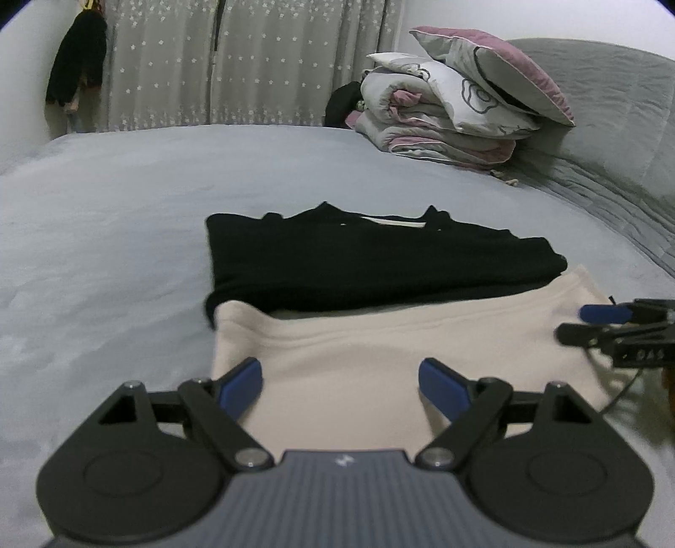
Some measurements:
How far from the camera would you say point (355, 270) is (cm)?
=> 23.5 centimetres.
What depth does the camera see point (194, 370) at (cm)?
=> 15.6 centimetres.
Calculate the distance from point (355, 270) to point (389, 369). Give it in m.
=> 0.092 metres.
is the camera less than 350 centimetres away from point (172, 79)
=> Yes.
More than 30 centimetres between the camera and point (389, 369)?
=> No.
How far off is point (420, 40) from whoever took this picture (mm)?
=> 950 millimetres.
